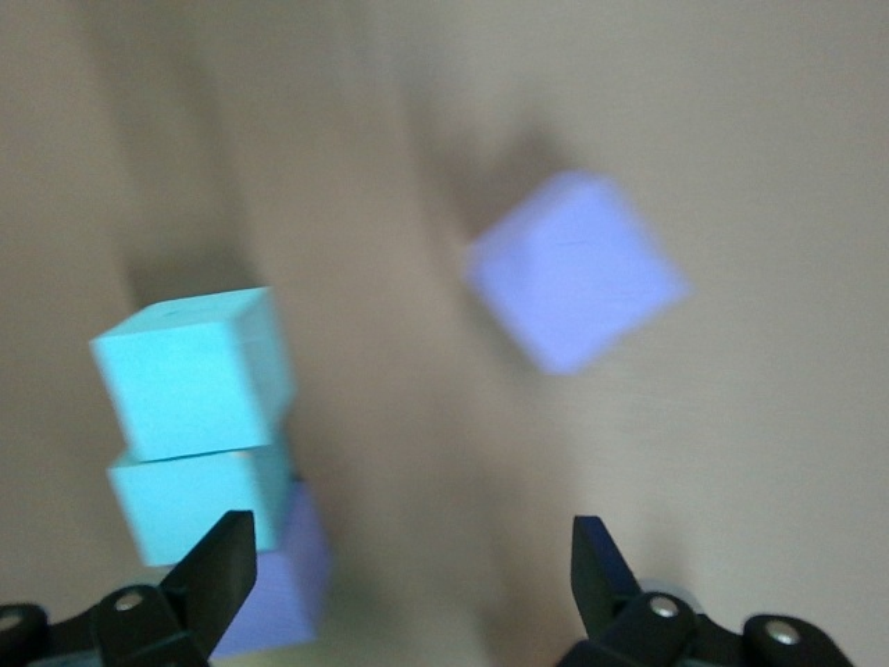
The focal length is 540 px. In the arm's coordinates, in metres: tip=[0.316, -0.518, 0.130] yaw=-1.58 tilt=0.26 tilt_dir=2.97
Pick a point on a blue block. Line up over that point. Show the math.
Blue block: pixel (196, 367)
Spot straight below the gripper: (439, 369)
Offset right in the image ≈ -0.103 m
Offset up in the image ≈ 0.025 m
Image right, in the arm's axes = (cos(yaw), sin(yaw)) = (cos(-1.58), sin(-1.58)) = (-0.009, -1.000)
Image up, in the arm's axes = (-sin(yaw), cos(yaw)) = (1.000, -0.009)
Move = offset right × image right + offset up × image up = -0.103 × (-0.009, -1.000) + 0.025 × (1.000, -0.009) = (0.026, 0.103) m
Target = tip + move = (0.316, -0.518) + (0.026, 0.103) = (0.342, -0.415) m
Length of the move = √(0.026² + 0.103²) = 0.106 m
Lined up before the move (within 0.02 m)? 0.106 ≥ 0.02, so no
